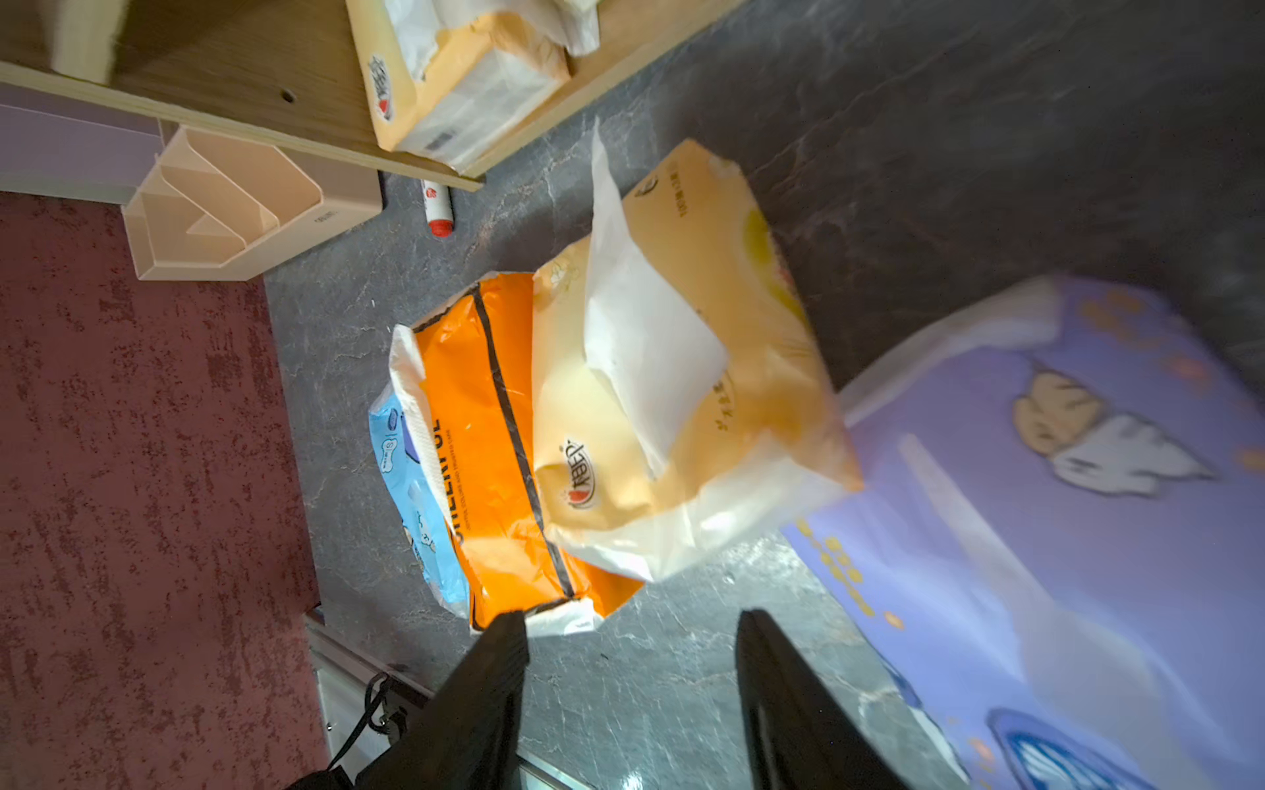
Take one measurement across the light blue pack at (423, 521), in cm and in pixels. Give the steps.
Real span: about 15.2 cm
Opposite edges: (375, 400), (460, 615)
Span in the image = sqrt((460 - 375)^2 + (615 - 400)^2) = 231 px
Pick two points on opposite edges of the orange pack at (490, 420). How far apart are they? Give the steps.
Real span: about 14.9 cm
Opposite edges: (449, 303), (566, 632)
Span in the image = sqrt((566 - 449)^2 + (632 - 303)^2) = 349 px
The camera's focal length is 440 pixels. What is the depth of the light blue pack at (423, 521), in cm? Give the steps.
Depth = focal length * real span / span in the image = 440 * 15.2 / 231 = 29.0 cm
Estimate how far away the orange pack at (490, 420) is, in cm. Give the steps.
Depth = focal length * real span / span in the image = 440 * 14.9 / 349 = 18.8 cm
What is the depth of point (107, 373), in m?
0.46
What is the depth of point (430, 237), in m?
0.32
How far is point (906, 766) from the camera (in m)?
0.19
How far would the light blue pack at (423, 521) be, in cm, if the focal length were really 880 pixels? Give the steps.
Depth = focal length * real span / span in the image = 880 * 15.2 / 231 = 57.9 cm
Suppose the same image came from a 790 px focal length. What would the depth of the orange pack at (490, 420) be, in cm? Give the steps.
Depth = focal length * real span / span in the image = 790 * 14.9 / 349 = 33.7 cm
